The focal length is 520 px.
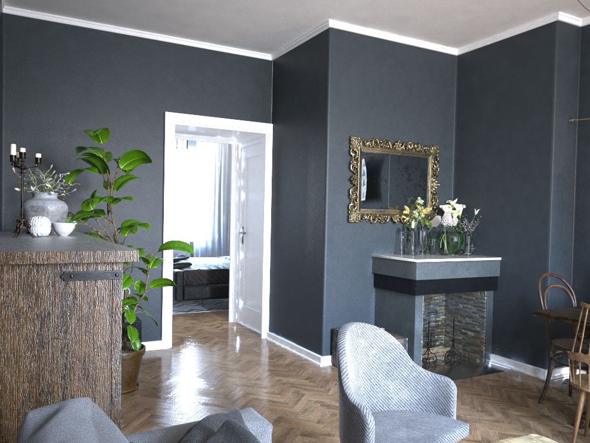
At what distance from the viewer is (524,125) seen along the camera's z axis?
14.9 ft

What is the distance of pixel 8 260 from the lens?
1.57m

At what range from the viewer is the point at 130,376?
3.75 metres

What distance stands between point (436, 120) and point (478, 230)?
115 centimetres

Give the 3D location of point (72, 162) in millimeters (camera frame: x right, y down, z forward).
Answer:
(-1979, -523, 4647)

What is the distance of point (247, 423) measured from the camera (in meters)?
1.76

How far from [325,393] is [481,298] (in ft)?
6.10

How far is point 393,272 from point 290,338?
1.28m

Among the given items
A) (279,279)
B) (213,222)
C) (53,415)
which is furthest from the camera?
(213,222)

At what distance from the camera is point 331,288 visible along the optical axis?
461 centimetres

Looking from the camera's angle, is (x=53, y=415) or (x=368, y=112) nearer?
(x=53, y=415)

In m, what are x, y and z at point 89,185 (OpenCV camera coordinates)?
(-1.86, -0.32, 4.72)

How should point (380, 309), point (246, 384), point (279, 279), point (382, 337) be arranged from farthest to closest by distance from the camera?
1. point (279, 279)
2. point (380, 309)
3. point (246, 384)
4. point (382, 337)

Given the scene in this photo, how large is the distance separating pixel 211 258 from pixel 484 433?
233 inches

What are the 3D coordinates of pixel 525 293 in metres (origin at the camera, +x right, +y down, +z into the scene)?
(1.99, 0.62, 4.51)

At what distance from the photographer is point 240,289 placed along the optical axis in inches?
249

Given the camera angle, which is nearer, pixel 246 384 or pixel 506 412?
pixel 506 412

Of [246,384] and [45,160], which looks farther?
[45,160]

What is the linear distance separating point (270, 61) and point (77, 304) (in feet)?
14.2

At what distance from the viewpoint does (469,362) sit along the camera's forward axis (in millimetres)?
4757

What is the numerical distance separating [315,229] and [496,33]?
242cm

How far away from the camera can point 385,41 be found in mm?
4847

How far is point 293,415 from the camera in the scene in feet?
11.1
